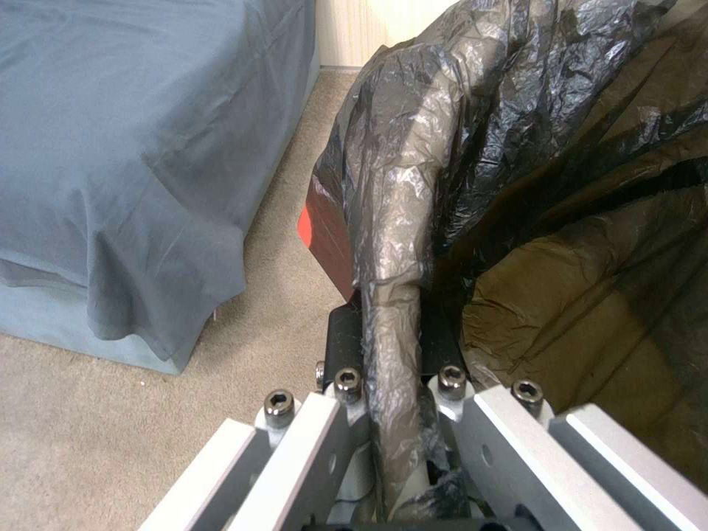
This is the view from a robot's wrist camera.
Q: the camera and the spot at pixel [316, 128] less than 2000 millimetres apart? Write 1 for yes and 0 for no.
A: 1
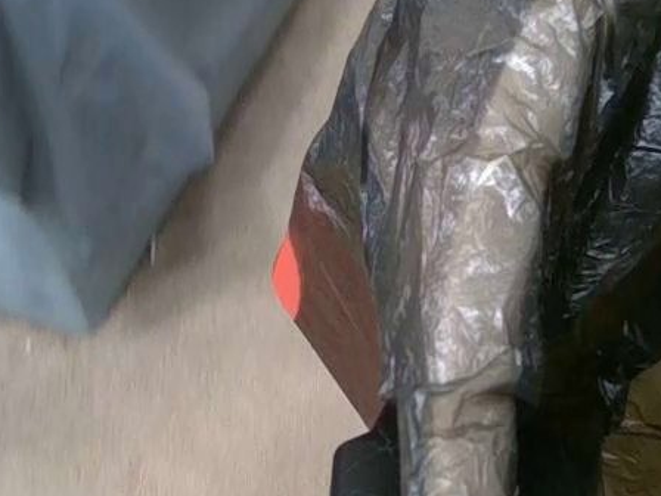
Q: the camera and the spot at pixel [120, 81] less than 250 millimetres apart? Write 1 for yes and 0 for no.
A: 0
